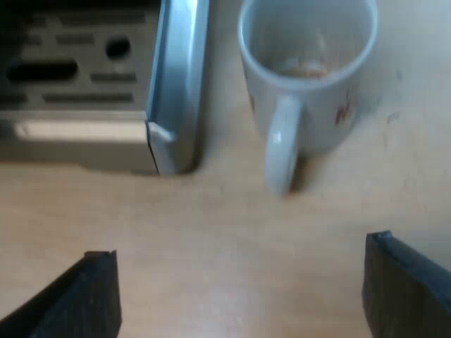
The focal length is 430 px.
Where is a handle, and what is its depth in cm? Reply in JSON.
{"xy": [282, 144], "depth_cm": 25.3}
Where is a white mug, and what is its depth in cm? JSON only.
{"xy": [306, 48], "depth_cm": 33.1}
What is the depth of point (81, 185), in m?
0.350
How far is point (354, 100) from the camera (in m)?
0.285
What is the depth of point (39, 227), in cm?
34.2
